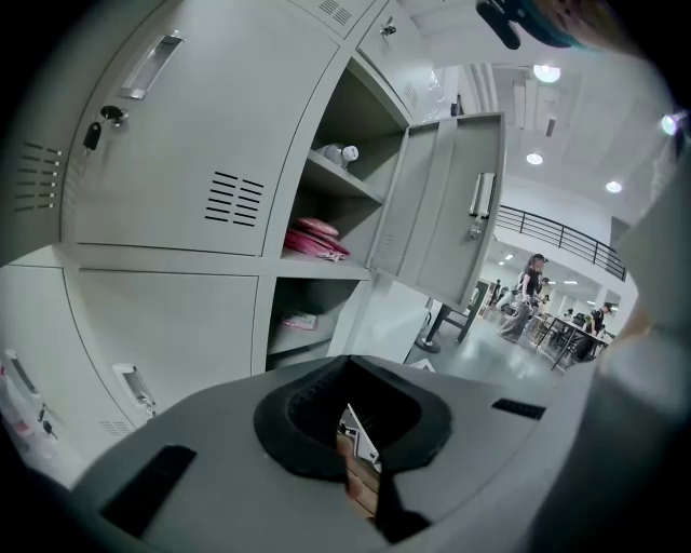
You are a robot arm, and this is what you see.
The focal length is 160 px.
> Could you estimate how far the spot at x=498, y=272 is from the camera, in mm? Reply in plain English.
The spot at x=498, y=272 has a depth from the camera of 4013mm.
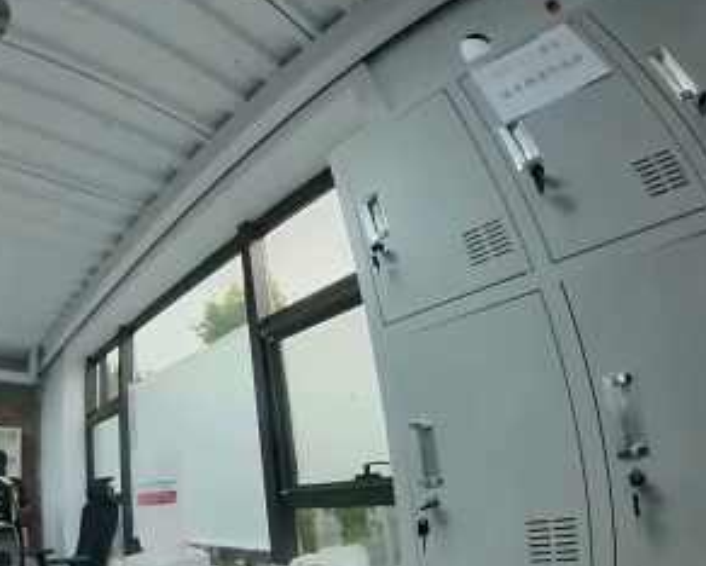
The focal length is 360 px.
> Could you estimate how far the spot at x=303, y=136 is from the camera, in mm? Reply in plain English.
The spot at x=303, y=136 has a depth from the camera of 1749mm.
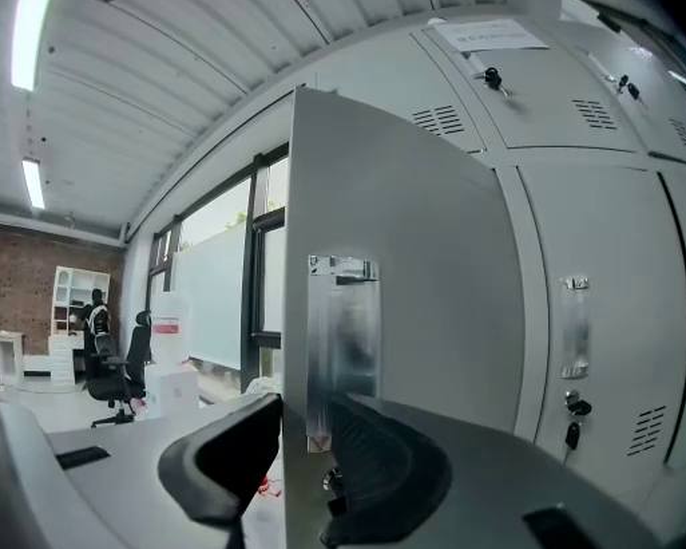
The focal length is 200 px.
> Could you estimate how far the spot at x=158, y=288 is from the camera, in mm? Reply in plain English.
The spot at x=158, y=288 has a depth from the camera of 2197mm.
